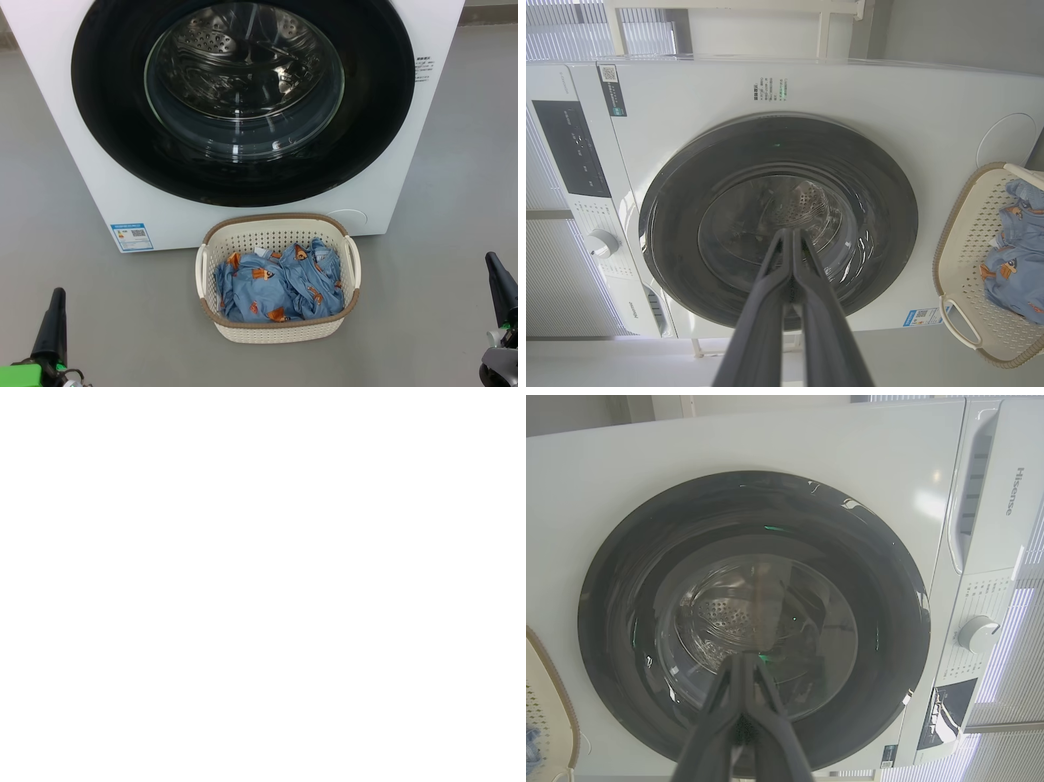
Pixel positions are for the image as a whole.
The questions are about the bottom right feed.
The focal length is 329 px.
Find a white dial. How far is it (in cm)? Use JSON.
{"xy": [978, 633], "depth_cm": 43.3}
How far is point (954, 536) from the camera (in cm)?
38.6
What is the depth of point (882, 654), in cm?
44.2
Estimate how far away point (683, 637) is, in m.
0.502
